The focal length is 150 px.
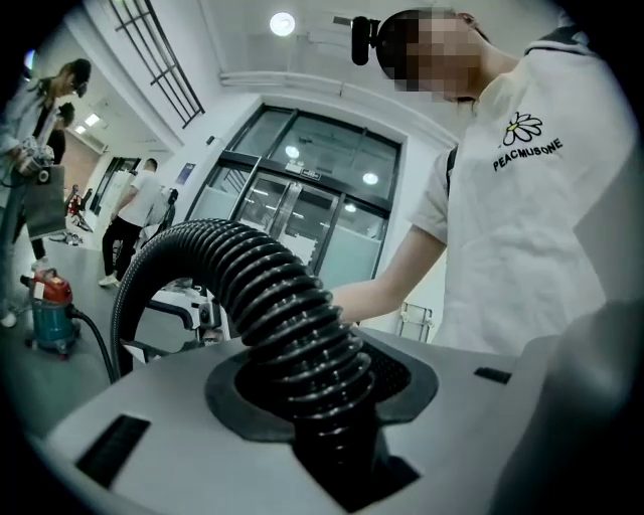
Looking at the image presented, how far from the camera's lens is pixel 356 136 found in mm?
2968

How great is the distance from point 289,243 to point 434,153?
3.862 m

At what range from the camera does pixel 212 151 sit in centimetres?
230.2

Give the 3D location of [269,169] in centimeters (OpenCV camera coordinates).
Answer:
(-94.5, -161.3, 256.8)

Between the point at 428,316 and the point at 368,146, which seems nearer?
the point at 428,316

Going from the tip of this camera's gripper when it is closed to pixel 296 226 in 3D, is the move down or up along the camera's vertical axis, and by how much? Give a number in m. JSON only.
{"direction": "up", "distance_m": 0.542}

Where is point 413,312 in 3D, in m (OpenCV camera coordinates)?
(1.526, 0.935, 2.182)

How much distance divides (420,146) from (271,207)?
11.580 ft

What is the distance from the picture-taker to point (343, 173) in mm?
2842

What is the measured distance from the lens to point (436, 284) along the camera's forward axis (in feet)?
7.556

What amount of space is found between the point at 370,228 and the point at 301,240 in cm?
129.4

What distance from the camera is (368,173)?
2.888m

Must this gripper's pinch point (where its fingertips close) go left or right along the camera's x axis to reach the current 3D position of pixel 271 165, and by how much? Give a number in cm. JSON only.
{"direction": "left", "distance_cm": 92.0}

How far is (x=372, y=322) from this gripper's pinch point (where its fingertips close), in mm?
2400

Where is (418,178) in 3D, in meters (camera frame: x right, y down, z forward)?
(1.948, -1.523, 2.528)

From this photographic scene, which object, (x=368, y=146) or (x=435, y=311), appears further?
(x=368, y=146)

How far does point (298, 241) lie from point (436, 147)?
3.987 m

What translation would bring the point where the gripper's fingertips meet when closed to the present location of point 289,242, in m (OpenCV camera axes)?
(-0.518, -0.262, 2.421)

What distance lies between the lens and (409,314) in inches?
85.45

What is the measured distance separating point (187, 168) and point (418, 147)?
485.7 cm

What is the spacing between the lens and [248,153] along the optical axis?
2.752 meters

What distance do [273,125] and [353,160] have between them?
2.104m

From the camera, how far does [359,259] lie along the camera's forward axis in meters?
2.620

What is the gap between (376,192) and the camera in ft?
9.355
